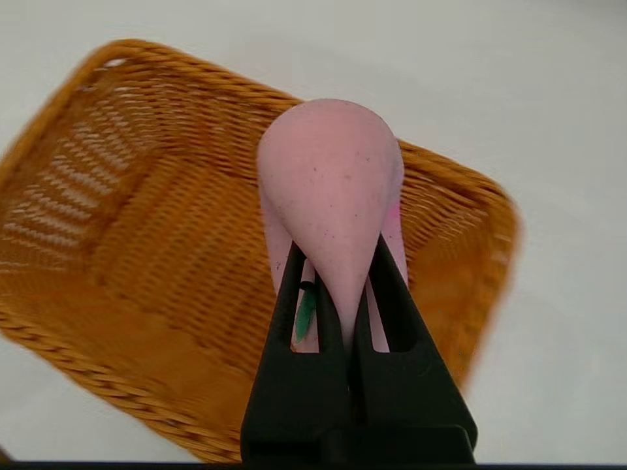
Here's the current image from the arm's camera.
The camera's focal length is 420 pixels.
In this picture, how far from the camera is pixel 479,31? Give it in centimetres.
42.3 cm
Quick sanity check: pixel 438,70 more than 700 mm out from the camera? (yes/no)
no
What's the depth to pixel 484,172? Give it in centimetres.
36.1 cm
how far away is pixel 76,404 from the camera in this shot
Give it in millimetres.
304 mm
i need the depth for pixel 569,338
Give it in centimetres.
30.5 cm
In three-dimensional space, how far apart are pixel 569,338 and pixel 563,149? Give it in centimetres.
16.0 cm
